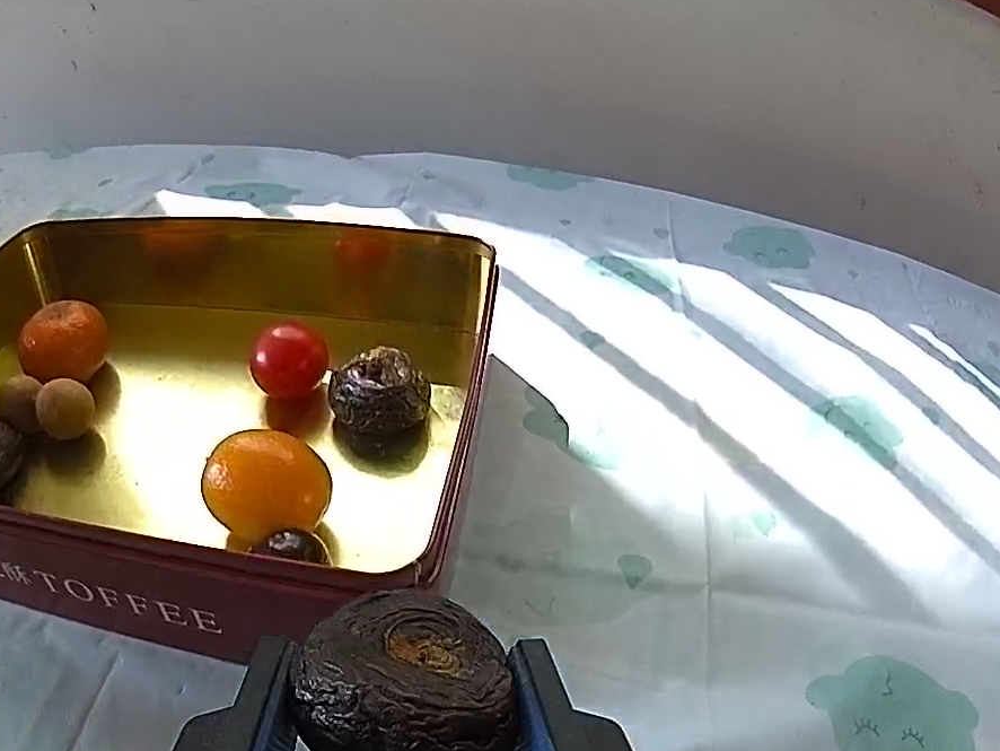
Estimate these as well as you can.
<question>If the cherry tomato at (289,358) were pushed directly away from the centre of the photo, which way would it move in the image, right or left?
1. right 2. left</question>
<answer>2</answer>
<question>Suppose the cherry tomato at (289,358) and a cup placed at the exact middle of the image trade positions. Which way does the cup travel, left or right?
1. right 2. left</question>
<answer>2</answer>
